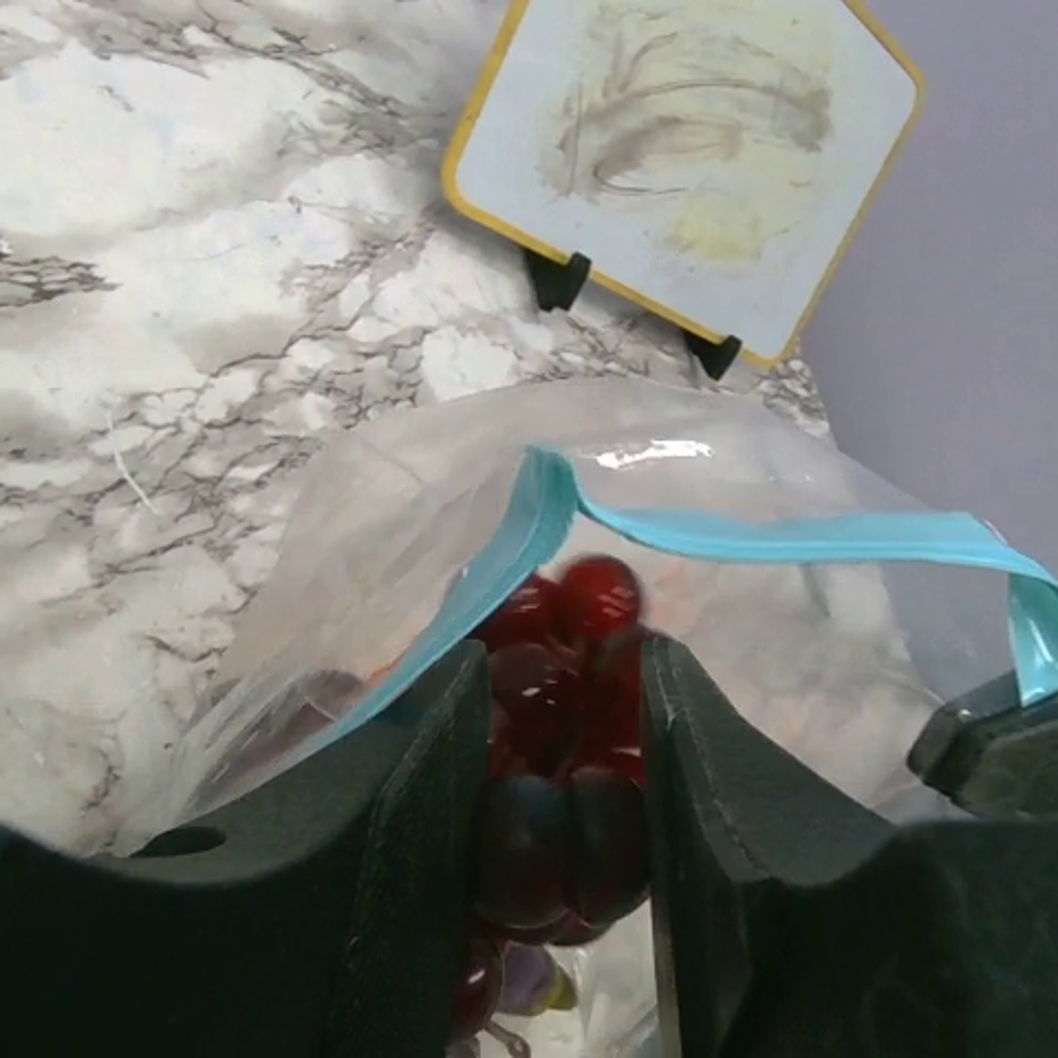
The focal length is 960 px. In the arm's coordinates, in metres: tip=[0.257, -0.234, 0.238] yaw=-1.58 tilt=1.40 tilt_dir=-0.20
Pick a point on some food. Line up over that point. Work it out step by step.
Food: pixel (558, 825)
Going straight down, the gripper lands at: (542, 666)
Offset right in the image ≈ -0.010 m
Offset up in the image ≈ -0.027 m
Image right, in the arm's axes = (cos(yaw), sin(yaw)) = (cos(-1.58), sin(-1.58)) = (-0.009, -1.000)
Image up, in the arm's axes = (-sin(yaw), cos(yaw)) = (1.000, -0.009)
Move = offset right × image right + offset up × image up = -0.010 × (-0.009, -1.000) + (-0.027) × (1.000, -0.009) = (-0.027, 0.010) m
Target = tip + move = (0.257, -0.234) + (-0.027, 0.010) = (0.230, -0.224) m
Distance to move = √((-0.027)² + 0.010²) = 0.029 m
Lined up before moving (within 0.02 m)? 0.029 ≥ 0.02, so no
